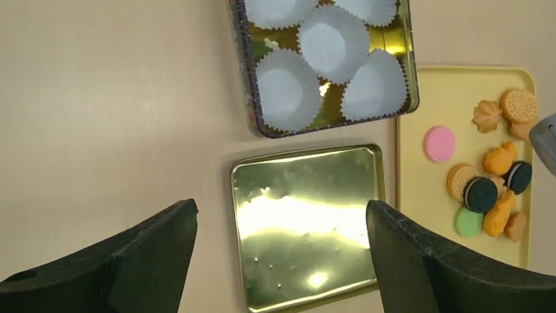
remaining gripper advance to the black cookie seen at 480,193? Round it.
Answer:
~17 cm
remaining gripper advance to the pink cookie seen at 440,138? Round it.
Answer:
~22 cm
remaining gripper advance to the orange cookie seen at 518,104? Round it.
Answer:
~27 cm
Determine the left-right offset of the orange cookie seen at 518,104 from the fingertips. Round it.
Answer:
Right by 30 cm
How far do the fingertips need to slide left or right to match up with the pink cookie seen at 440,138? Round it.
Answer:
Right by 19 cm
Please say whether the black cookie seen at 480,193 lies to the right of the robot's hand.
Answer:
Yes
